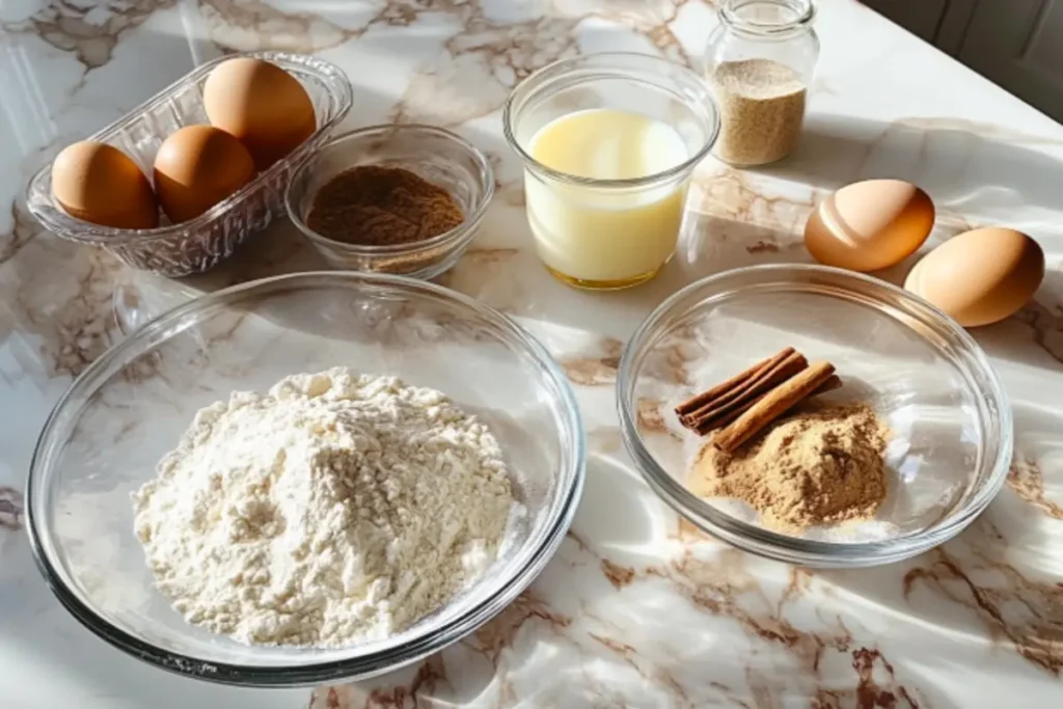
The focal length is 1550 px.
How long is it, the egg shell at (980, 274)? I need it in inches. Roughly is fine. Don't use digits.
Two inches
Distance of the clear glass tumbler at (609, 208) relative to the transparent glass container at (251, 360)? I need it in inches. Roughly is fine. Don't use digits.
Six inches
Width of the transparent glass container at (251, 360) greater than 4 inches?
Yes
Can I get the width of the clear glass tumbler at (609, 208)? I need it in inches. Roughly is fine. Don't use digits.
Four inches
